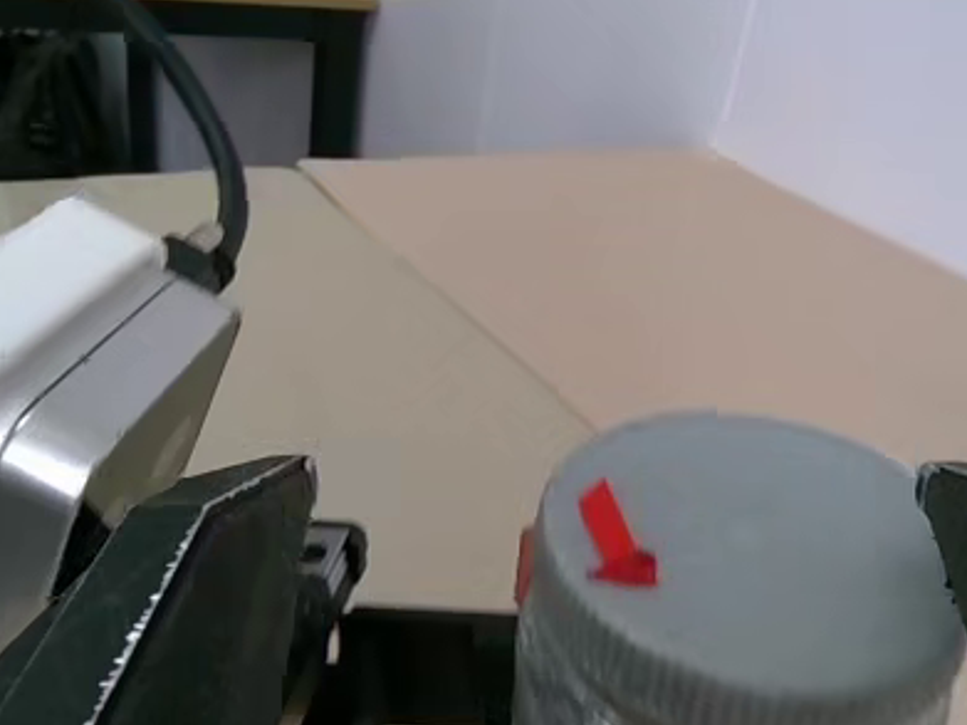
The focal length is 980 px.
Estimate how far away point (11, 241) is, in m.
0.116
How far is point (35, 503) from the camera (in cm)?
10.1
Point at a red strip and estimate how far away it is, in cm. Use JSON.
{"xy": [626, 565], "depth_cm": 9.6}
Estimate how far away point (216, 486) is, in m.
0.083
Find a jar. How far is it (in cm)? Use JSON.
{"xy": [733, 718], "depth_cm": 8.7}
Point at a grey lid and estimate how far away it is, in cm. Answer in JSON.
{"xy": [797, 619], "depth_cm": 9.0}
